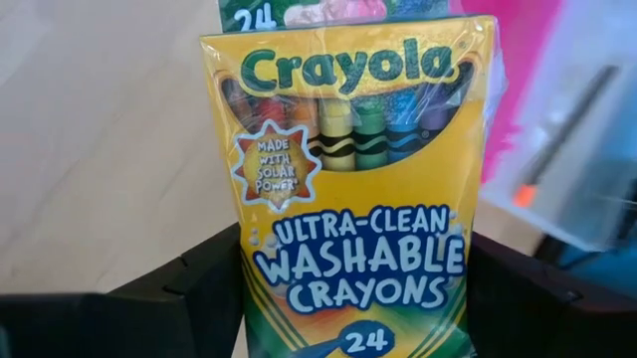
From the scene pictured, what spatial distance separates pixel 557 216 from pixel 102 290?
36.3 centimetres

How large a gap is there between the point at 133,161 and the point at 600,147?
386 millimetres

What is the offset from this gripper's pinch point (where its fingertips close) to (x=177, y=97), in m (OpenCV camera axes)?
(-0.095, -0.069, 0.080)

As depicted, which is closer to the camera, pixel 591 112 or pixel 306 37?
pixel 306 37

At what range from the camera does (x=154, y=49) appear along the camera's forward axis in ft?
0.603

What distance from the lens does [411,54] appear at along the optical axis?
77 millimetres

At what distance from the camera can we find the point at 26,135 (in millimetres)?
169

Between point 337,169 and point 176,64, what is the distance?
0.155 meters

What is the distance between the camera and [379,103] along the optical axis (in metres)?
0.078

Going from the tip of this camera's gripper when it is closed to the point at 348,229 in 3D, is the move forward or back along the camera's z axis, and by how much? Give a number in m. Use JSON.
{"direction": "back", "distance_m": 0.027}

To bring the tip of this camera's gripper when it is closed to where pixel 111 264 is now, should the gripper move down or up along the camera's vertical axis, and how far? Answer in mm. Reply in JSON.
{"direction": "down", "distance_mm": 29}

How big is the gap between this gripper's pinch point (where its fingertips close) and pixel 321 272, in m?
0.027

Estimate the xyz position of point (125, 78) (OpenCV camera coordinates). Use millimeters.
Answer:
(-111, -59, 181)

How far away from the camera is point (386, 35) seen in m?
0.076

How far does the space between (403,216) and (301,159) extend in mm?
30

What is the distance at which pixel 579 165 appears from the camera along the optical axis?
29.6 cm

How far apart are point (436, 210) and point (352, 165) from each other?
24 millimetres

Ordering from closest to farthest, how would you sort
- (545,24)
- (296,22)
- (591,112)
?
1. (296,22)
2. (545,24)
3. (591,112)

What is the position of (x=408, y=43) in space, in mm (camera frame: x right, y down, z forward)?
(21, -33, 77)

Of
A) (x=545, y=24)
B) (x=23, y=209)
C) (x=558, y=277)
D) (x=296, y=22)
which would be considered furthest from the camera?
(x=545, y=24)

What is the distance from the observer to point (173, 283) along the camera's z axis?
0.213 ft

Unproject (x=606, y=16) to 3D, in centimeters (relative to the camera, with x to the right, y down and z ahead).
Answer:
(25.9, -15.1, 29.0)

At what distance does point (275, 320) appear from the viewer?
0.089 m

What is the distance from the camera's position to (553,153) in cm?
28.5

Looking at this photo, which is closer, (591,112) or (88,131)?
(88,131)

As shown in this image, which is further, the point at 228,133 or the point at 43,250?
the point at 43,250
